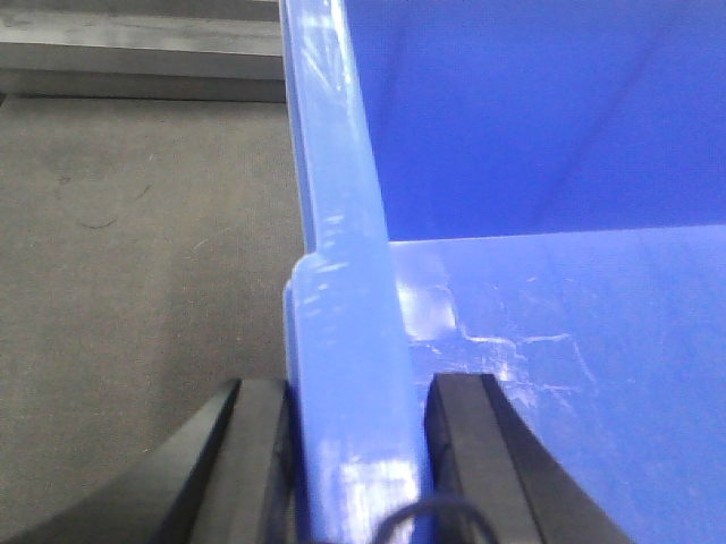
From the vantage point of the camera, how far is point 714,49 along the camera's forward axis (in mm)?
244

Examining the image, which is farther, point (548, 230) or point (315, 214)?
point (548, 230)

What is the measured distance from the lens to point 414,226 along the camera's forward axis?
0.326 meters

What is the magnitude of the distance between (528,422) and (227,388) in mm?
222

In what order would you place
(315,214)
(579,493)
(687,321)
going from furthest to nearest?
(687,321), (315,214), (579,493)

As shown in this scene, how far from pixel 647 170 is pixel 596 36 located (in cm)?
10.5

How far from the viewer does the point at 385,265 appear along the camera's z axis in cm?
11.4

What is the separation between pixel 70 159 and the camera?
2.376 ft

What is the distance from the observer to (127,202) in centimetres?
68.8

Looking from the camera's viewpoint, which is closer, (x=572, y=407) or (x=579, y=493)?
(x=579, y=493)

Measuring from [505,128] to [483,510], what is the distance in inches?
8.90

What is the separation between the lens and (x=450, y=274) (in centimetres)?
32.9

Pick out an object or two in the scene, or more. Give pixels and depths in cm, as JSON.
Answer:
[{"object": "grey metal rail", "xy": [136, 57], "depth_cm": 76.1}]

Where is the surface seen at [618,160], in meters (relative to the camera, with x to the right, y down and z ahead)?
(0.143, -0.047, 0.301)

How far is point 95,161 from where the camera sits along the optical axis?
727 millimetres

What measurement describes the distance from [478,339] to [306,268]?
0.695 ft

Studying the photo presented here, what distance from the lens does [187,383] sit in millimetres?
537

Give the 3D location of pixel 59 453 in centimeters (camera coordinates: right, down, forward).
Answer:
(-24.5, 17.5, 47.9)
